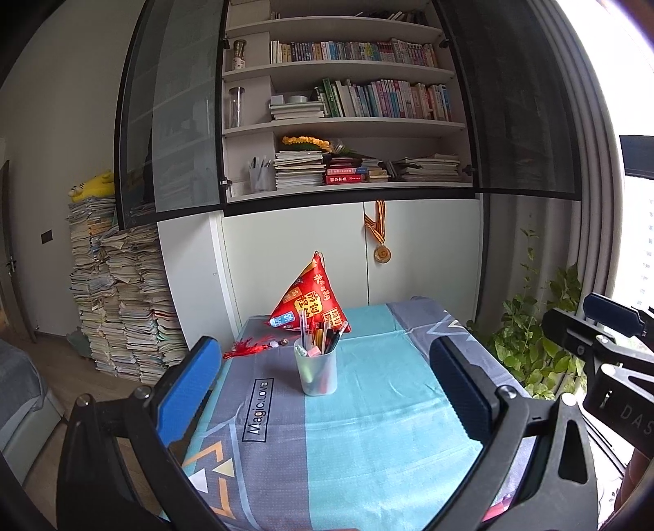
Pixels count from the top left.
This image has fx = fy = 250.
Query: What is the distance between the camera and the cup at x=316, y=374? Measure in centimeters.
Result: 39.5
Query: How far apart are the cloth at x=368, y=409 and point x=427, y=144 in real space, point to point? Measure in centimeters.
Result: 122.4
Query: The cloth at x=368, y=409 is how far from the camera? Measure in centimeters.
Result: 36.8
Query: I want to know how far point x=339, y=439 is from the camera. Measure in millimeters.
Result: 310
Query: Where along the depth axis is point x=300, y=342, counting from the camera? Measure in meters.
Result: 0.435
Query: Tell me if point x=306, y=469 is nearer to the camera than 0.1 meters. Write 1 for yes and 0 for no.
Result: 0
